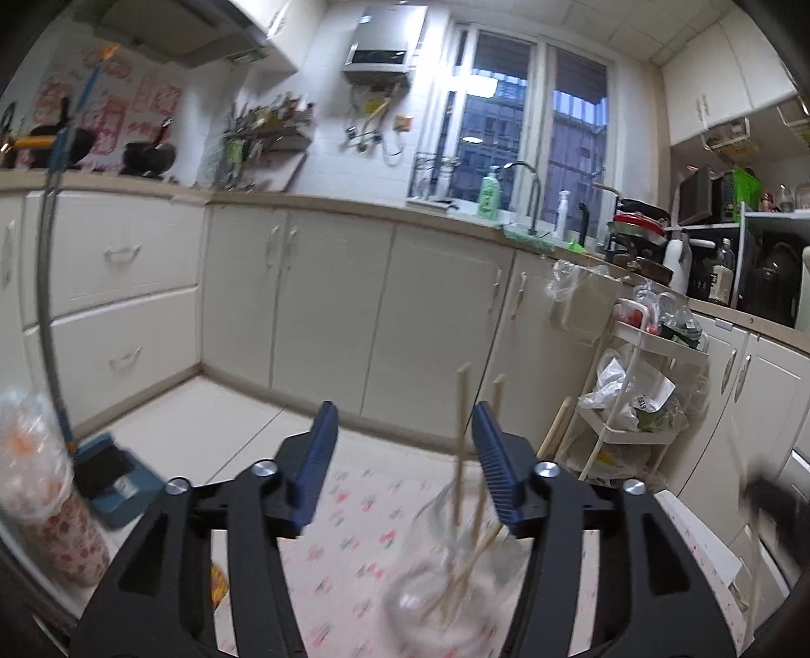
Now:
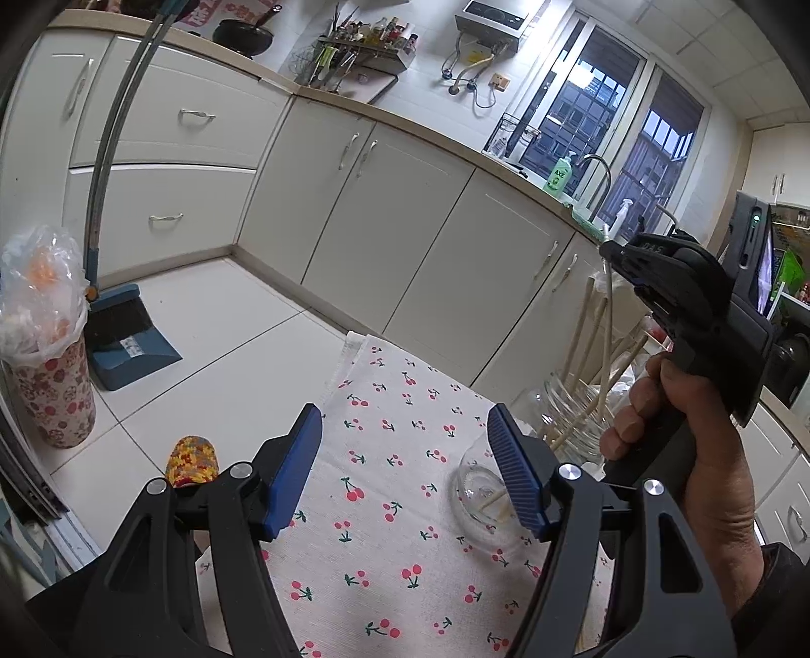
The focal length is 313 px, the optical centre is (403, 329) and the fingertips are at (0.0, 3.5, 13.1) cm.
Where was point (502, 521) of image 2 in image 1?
[456, 617]
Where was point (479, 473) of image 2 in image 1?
[423, 576]
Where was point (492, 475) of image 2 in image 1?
[438, 574]
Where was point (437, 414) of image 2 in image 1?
[373, 525]
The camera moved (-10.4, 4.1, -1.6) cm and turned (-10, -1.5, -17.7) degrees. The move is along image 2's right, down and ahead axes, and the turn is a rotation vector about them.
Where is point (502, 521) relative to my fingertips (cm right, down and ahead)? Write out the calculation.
Match in image 1: (456, 617)
Lens distortion: too large to triangulate
Depth by eye ~ 20.3 cm
Right of the camera ~ 7.8 cm
Down from the camera ~ 15.1 cm
From the fingertips = (right, down, depth) - fingertips = (7.8, 15.1, 20.3) - (0.0, 3.5, 13.1) = (7.8, 11.6, 7.2) cm
Would closing now pinch that exact spot? no
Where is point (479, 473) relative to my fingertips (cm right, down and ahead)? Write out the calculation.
Match in image 1: (423, 576)
Lens distortion: too large to triangulate
Depth by eye ~ 24.8 cm
Right of the camera ~ 6.7 cm
Down from the camera ~ 12.7 cm
From the fingertips = (right, down, depth) - fingertips = (6.7, 12.7, 24.8) - (0.0, 3.5, 13.1) = (6.7, 9.2, 11.7) cm
Would closing now pinch that exact spot? no
